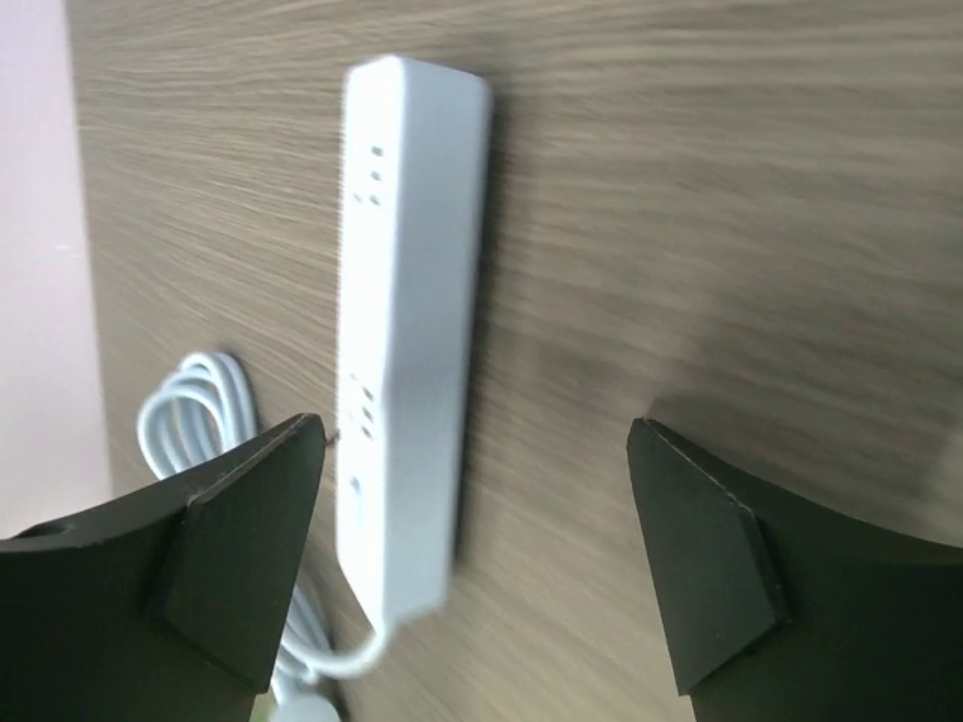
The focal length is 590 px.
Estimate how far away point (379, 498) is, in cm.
18.1
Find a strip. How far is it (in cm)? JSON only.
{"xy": [407, 316], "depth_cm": 16.5}
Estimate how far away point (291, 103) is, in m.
0.24
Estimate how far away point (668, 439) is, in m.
0.12
